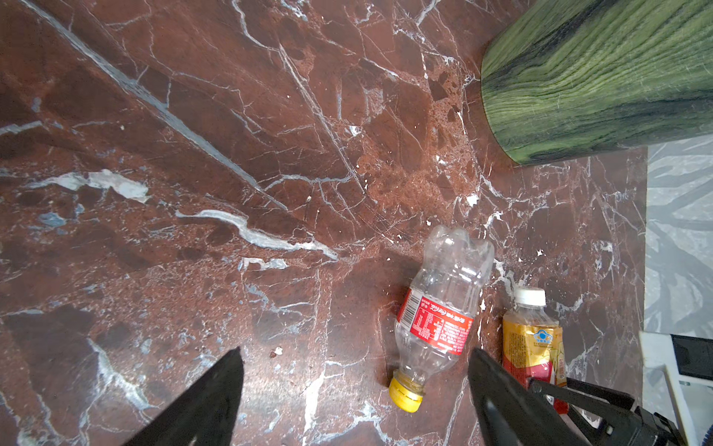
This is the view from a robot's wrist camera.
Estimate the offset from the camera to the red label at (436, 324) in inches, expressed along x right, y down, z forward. 2.7, 3.1, 8.2
